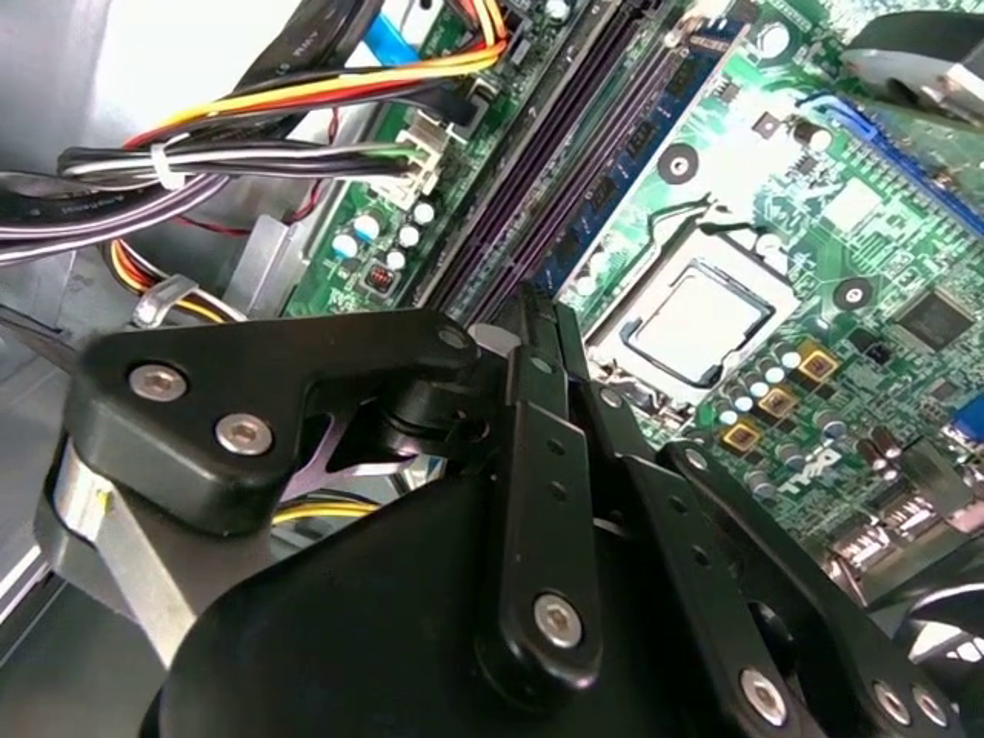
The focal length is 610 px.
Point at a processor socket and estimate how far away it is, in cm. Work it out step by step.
Position in the image: (704, 303)
Edge pixels: (639, 380), (750, 254)
Apparent size = √((750 - 639)² + (380 - 254)²) = 168 px
Real size ≈ 5.5 cm
Distance = focal length × real size / apparent size = 610 × 5.5 / 168 = 20.0 cm
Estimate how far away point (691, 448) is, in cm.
12.9
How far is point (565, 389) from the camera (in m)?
0.120
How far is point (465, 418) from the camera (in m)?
0.115
